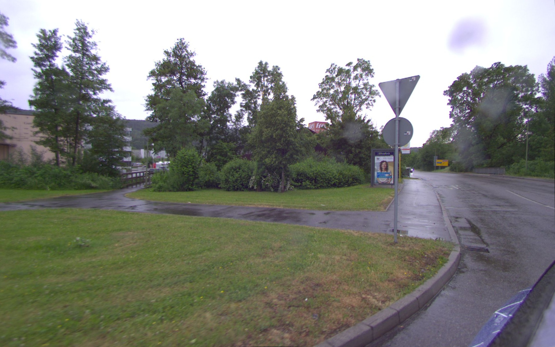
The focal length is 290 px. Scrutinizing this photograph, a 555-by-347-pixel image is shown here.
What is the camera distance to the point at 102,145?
29791 mm

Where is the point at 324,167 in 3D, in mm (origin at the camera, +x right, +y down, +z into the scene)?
(3889, -171, 22106)

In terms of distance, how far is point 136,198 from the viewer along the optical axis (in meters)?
15.3

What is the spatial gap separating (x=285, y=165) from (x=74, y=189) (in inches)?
595

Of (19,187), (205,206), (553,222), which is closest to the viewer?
(553,222)

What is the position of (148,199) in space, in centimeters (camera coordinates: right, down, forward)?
(-639, 145, 1457)

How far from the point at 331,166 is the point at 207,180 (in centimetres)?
1014

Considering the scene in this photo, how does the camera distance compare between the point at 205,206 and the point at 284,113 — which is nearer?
the point at 205,206

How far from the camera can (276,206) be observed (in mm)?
11862

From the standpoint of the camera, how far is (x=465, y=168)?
6436cm

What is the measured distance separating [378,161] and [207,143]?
21253 mm

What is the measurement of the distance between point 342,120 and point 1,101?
35.8 metres

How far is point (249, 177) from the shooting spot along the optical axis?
19324 millimetres

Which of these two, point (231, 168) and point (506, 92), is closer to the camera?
point (231, 168)

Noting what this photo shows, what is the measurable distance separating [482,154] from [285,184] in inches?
1956

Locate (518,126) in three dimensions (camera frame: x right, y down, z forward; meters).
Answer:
(44.12, -7.59, 51.76)

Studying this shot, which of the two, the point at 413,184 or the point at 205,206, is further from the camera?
the point at 413,184

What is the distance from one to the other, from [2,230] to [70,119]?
19.1 metres

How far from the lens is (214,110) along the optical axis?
109 ft

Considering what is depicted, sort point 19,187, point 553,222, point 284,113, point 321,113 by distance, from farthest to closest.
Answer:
point 321,113, point 19,187, point 284,113, point 553,222

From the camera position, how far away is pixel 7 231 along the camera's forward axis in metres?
6.74

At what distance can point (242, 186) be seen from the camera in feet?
63.6

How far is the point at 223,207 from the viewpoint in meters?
11.8
